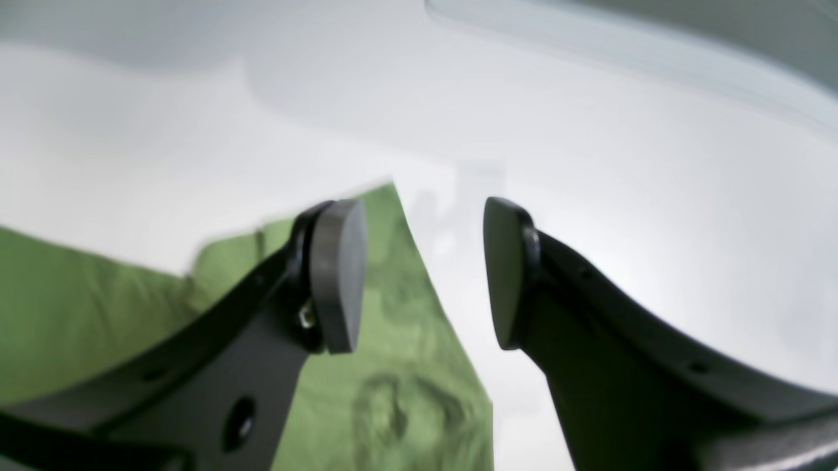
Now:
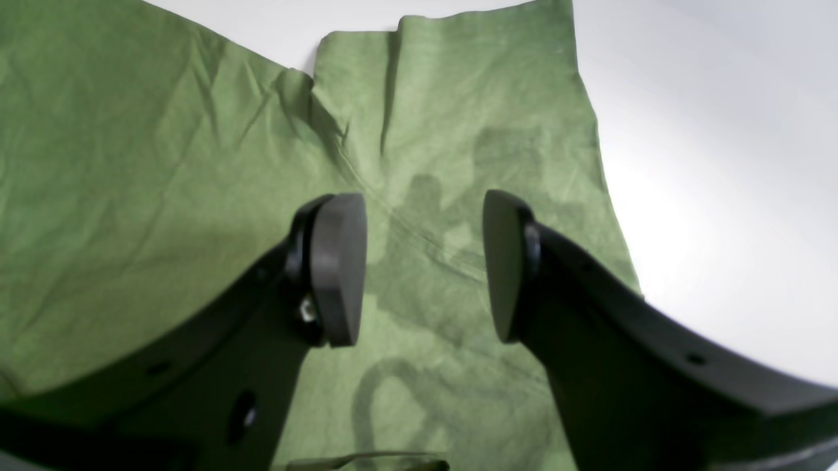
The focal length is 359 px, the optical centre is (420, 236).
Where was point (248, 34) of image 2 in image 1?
[138, 252]
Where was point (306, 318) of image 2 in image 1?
on the gripper
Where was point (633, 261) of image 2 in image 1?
[487, 373]
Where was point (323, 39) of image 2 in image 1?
[203, 250]
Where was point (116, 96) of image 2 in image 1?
[25, 330]
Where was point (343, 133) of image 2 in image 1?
hidden
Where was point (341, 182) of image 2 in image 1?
hidden
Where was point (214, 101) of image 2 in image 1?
[113, 316]
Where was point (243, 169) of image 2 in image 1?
hidden
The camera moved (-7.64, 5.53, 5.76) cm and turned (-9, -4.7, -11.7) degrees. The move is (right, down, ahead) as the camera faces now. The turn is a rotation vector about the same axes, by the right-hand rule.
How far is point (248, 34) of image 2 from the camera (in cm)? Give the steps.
Same point in image 1: (138, 252)
Lens distortion: small
With the camera's turn undone = (138, 252) rotated by (9, 4.7, 11.7) degrees = (186, 144)
Disparity in y = 144 - 34 = 110 px
Pixels from centre = 144 - 236 = -92 px
Depth = (focal length * move down - pixels from centre * move ahead) / disparity = (359 * 5.53 - (-92) * 5.76) / 110 = (1985.27 - (-529.92)) / 110 = 2515.19 / 110 = 22.9 cm
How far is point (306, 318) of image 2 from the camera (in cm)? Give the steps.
Same point in image 1: it moves with the camera, so can't triangulate
Depth: about 9.1 cm
